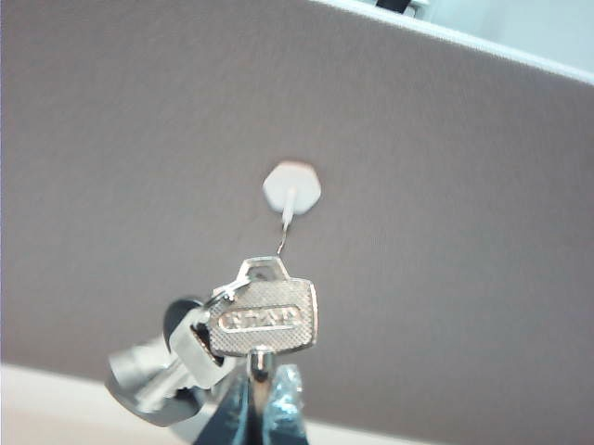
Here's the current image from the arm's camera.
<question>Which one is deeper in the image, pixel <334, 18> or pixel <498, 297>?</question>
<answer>pixel <498, 297></answer>
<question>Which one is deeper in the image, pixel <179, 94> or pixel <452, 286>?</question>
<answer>pixel <452, 286></answer>
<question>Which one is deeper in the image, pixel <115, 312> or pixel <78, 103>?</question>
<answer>pixel <115, 312></answer>
